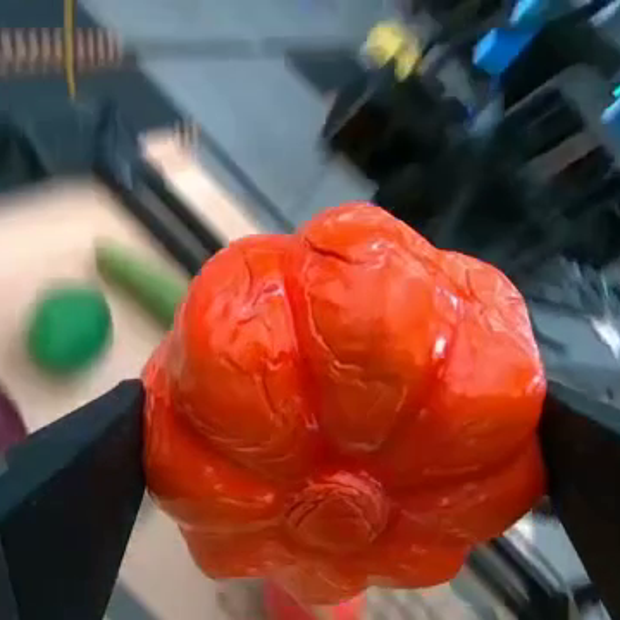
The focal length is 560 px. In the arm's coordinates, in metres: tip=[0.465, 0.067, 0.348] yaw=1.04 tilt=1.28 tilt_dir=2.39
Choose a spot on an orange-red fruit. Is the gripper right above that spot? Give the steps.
Orange-red fruit: at (347, 400)
Going straight down, the gripper lands at: (340, 412)
Error right in the image ≈ -0.016 m
Error up in the image ≈ -0.019 m, after correcting for the viewing angle (in raw pixels, the point is above the landing spot)
Image right, in the arm's axes = (cos(yaw), sin(yaw)) = (cos(1.04), sin(1.04)) = (0.506, 0.862)
Image up, in the arm's axes = (-sin(yaw), cos(yaw)) = (-0.862, 0.506)
Move = error right × image right + error up × image up = -0.016 × (0.506, 0.862) + (-0.019) × (-0.862, 0.506) = (0.008, -0.023) m
Goal = tip + move = (0.465, 0.067) + (0.008, -0.023) = (0.473, 0.044) m
Length of the move = √(0.008² + (-0.023)²) = 0.024 m
Lined up (within 0.02 m)? 0.024 ≥ 0.02, so no
